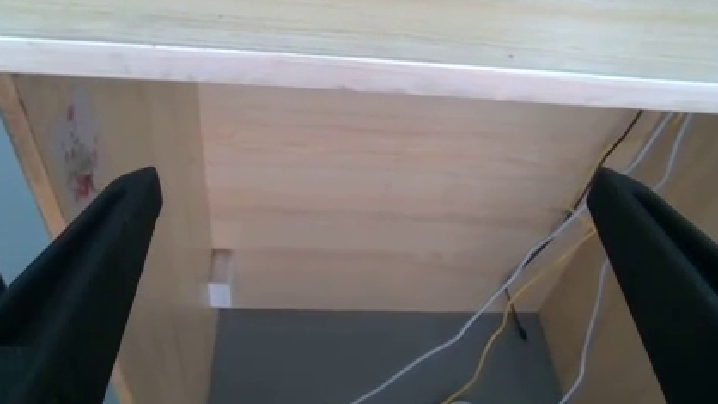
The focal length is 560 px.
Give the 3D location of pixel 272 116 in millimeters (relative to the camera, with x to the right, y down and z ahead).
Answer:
(-139, -137, 920)

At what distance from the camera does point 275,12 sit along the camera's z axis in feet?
0.897

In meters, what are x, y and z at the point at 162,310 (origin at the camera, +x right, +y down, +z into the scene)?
(-0.237, 0.131, 0.684)

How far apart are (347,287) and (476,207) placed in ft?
1.135

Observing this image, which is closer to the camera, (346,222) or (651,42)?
(651,42)

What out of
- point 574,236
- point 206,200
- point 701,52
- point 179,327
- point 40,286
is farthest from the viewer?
point 574,236

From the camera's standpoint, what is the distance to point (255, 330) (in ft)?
4.163

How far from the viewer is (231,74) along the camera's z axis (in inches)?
9.66

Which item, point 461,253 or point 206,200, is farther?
point 461,253

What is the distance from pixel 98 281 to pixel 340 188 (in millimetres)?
954

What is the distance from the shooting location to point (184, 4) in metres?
0.271

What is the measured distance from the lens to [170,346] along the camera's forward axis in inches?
29.12

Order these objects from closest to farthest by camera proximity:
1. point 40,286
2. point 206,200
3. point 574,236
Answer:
1. point 40,286
2. point 206,200
3. point 574,236

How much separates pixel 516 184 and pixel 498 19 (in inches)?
32.19

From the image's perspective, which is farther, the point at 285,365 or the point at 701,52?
the point at 285,365

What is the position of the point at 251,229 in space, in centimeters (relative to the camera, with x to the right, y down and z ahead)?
(-20.7, 5.4, 110.6)

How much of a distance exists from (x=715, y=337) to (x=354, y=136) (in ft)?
2.905

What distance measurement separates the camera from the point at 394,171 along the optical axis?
1030 millimetres

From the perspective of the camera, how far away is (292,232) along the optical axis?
1125 millimetres

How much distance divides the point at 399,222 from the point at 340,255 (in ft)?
0.482

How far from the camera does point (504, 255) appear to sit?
1231mm

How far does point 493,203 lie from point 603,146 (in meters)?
0.217

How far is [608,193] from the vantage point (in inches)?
5.20
